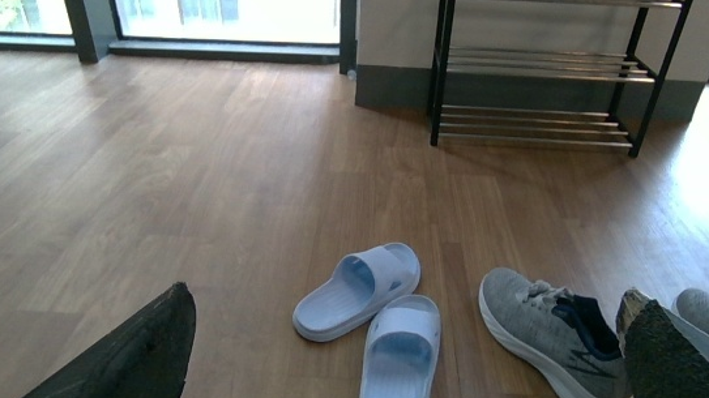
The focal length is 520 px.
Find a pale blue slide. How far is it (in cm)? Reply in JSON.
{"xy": [402, 338], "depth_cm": 68.5}
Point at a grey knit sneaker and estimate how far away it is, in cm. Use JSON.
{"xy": [556, 329], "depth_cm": 66.0}
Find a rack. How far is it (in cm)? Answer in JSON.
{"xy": [618, 68], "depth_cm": 131.0}
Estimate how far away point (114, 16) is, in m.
1.878
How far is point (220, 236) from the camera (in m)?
0.923
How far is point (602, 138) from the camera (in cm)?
125.7
